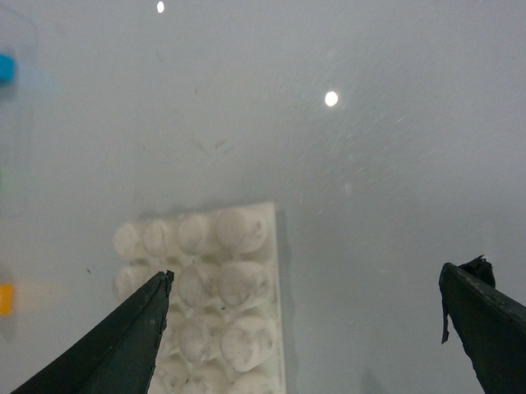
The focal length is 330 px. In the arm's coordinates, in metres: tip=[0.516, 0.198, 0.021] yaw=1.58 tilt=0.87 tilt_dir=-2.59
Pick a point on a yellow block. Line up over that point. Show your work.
Yellow block: at (6, 289)
Going straight down, the gripper lands at: (367, 270)
Offset right in the image ≈ -0.385 m
Offset up in the image ≈ -0.030 m
Image right, in the arm's axes = (cos(yaw), sin(yaw)) = (cos(1.58), sin(1.58)) = (-0.009, 1.000)
Image up, in the arm's axes = (-sin(yaw), cos(yaw)) = (-1.000, -0.009)
Move = offset right × image right + offset up × image up = -0.385 × (-0.009, 1.000) + (-0.030) × (-1.000, -0.009) = (0.033, -0.385) m
Goal = tip + move = (0.516, 0.198) + (0.033, -0.385) = (0.549, -0.187) m
Length of the move = √(0.033² + (-0.385)²) = 0.386 m
Already lined up (within 0.02 m)? 0.386 ≥ 0.02, so no
